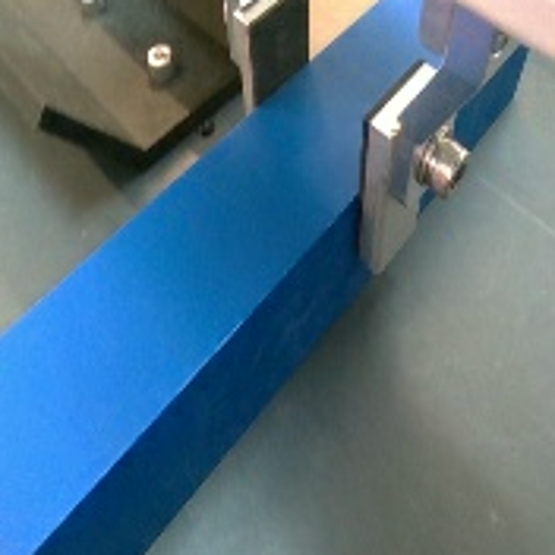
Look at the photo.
(1) depth from camera for the surface at column 528, row 433
A: 8 cm B: 13 cm C: 23 cm
Solution: B
(2) Find the distance between the surface at column 499, row 499 and the camera.
A: 6 cm B: 12 cm
Solution: B
(3) Range to the surface at column 417, row 96?
A: 11 cm B: 6 cm
Solution: A
(4) distance from camera to the surface at column 11, row 364?
A: 5 cm B: 10 cm
Solution: B
